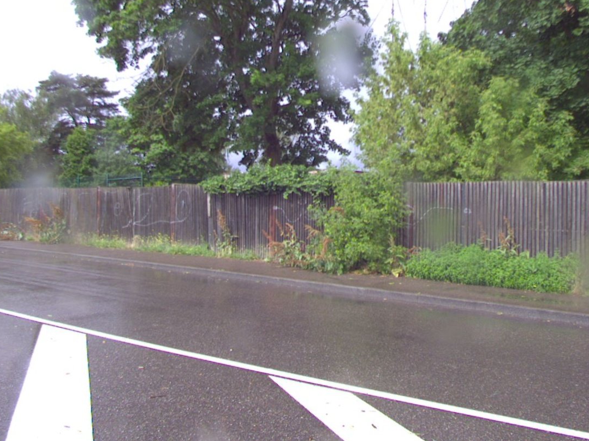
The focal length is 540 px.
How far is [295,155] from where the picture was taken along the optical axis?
30155mm

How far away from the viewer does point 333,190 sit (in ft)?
43.9

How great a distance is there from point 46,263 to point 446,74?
15286 mm

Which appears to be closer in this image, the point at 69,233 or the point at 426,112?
the point at 426,112

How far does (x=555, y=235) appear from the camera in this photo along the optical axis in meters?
10.5

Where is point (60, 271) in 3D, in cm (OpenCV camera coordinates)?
(-865, 183, 2045)

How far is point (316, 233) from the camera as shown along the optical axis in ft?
39.9

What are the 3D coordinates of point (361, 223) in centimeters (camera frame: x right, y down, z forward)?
(146, 6, 1181)

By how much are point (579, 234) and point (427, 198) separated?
10.2 ft

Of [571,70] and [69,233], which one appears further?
[69,233]

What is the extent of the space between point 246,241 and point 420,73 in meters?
6.53

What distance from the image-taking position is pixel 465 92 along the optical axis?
13.8m

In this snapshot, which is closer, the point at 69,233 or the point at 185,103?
the point at 69,233

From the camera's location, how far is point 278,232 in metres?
14.6

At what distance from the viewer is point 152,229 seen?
17.6 metres

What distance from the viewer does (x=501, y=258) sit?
1046 centimetres

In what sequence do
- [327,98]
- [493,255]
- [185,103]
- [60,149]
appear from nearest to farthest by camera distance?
[493,255]
[327,98]
[185,103]
[60,149]

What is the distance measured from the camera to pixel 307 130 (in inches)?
1117

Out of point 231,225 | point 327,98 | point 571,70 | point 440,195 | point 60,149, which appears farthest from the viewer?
point 60,149

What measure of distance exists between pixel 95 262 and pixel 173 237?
2592mm

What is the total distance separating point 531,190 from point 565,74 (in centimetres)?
406

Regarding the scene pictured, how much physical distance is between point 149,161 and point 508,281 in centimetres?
6956

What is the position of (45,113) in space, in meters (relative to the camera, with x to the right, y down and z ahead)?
(-33.67, -14.09, 73.31)
